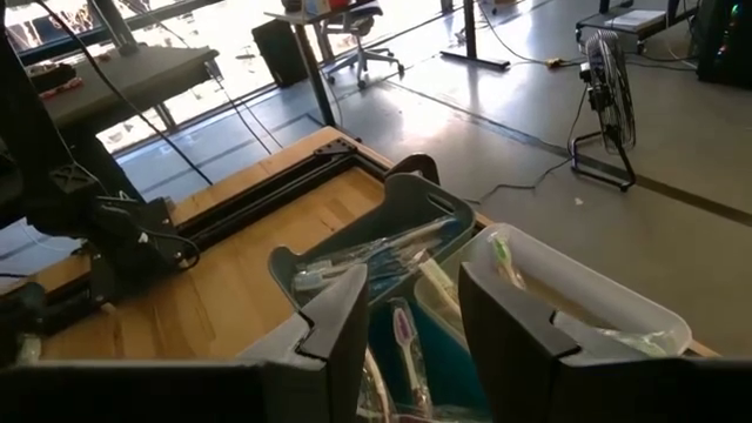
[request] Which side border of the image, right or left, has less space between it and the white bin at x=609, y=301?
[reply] Right
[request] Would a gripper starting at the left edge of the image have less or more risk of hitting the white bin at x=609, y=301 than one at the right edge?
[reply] Less
